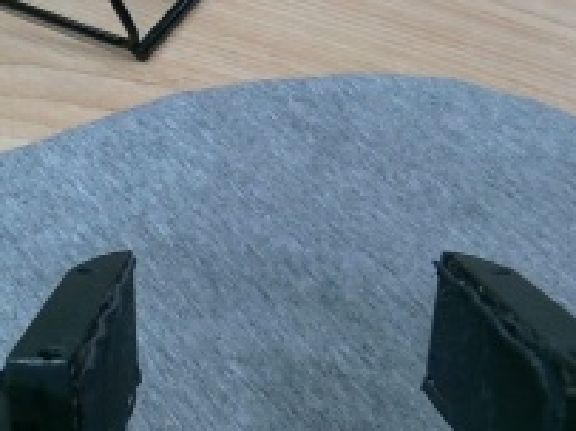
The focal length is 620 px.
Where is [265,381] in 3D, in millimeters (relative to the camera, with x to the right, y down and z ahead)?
(-5, 37, 134)

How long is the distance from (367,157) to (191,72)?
0.064 metres

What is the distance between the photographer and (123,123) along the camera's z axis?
167mm

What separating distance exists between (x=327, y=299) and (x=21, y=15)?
14.8 cm

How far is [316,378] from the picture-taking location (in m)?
0.135

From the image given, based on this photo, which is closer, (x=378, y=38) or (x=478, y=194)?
(x=478, y=194)

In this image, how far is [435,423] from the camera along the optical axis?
0.132m

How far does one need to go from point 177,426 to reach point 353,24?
0.143m

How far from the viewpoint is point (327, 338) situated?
140 millimetres

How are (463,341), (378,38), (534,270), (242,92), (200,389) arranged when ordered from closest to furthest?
(463,341) < (200,389) < (534,270) < (242,92) < (378,38)

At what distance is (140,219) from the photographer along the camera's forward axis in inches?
5.97

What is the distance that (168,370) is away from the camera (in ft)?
0.441

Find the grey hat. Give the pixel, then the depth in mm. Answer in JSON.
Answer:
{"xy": [270, 185], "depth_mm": 160}

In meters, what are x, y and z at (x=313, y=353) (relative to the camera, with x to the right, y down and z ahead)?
(0.006, 0.031, 0.138)

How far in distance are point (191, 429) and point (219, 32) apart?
13.1cm

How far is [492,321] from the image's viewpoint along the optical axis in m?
0.082

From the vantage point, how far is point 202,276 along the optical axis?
0.146 meters

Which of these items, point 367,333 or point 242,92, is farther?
point 242,92
